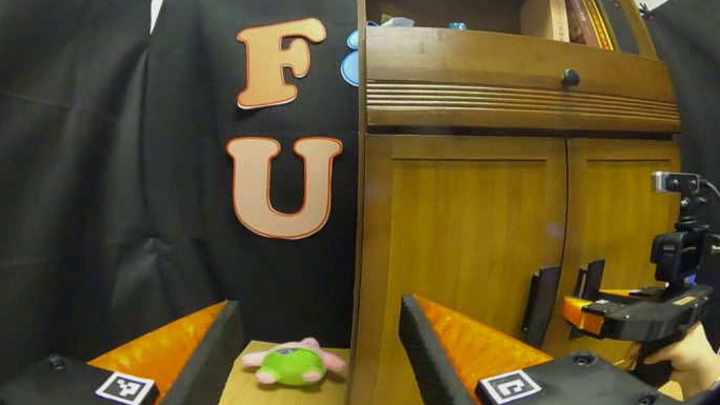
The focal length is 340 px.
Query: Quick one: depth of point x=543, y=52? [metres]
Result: approximately 0.384 metres
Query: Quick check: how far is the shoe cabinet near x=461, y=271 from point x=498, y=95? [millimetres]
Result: approximately 256 millimetres
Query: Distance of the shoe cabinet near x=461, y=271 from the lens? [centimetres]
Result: approximately 41.2 centimetres
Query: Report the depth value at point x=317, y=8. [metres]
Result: approximately 0.907 metres
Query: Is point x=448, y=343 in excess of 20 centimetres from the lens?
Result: no
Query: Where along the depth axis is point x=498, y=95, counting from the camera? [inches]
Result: approximately 15.1 inches
